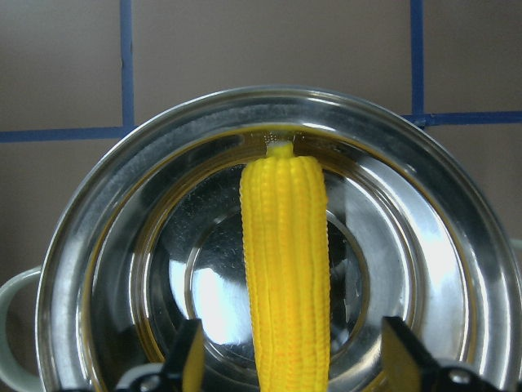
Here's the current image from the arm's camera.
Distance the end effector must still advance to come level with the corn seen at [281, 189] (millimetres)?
63 mm
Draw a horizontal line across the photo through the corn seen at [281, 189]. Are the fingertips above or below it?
Below
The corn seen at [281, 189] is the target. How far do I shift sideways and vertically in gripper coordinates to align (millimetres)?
Left 2 mm, then up 56 mm
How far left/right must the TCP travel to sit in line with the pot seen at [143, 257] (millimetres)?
Left 95 mm
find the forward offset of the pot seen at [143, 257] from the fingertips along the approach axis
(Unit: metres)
0.102 m
